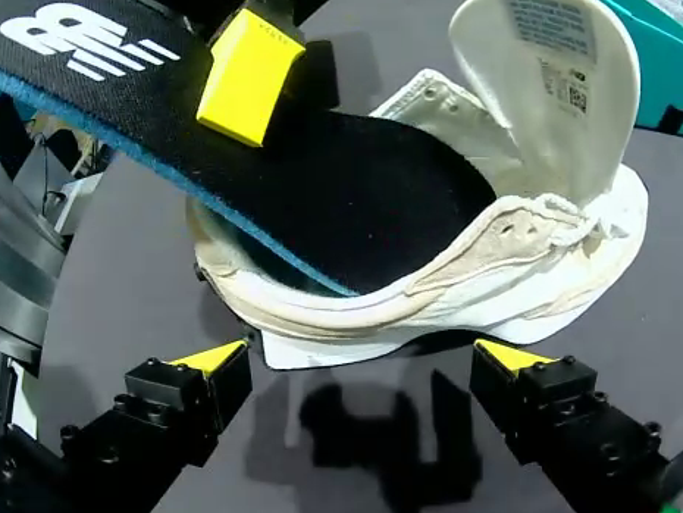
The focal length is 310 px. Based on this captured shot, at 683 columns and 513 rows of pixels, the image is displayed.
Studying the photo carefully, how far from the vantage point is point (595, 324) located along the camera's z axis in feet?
0.519

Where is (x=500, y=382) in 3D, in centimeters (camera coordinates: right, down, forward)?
(4.9, 4.1, 8.4)

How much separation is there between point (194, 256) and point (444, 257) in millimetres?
207

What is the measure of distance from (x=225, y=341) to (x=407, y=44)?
413 millimetres

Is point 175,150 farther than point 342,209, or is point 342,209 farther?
point 342,209

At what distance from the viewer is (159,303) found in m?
0.221

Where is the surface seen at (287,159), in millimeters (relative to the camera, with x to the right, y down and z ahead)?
(-17, -29, 91)

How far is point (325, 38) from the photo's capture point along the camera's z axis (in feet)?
1.270

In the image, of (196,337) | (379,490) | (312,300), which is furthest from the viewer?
(196,337)

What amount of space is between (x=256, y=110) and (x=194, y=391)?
0.079 meters

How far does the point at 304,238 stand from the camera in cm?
9.0

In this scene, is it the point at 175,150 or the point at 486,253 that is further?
the point at 486,253

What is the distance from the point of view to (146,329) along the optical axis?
0.211 metres

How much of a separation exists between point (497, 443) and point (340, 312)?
132mm

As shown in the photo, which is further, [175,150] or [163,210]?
[163,210]

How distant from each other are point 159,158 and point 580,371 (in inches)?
4.75

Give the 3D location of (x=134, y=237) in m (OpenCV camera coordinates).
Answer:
(-0.205, -0.015, 0.259)

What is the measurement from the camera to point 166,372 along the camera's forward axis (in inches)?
2.86

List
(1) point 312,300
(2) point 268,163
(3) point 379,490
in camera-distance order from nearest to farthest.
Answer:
(2) point 268,163 < (1) point 312,300 < (3) point 379,490

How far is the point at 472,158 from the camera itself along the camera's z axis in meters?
0.144

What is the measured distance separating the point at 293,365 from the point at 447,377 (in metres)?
0.091

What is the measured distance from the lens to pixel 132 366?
0.650 feet

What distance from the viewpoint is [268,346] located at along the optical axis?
6.65 inches
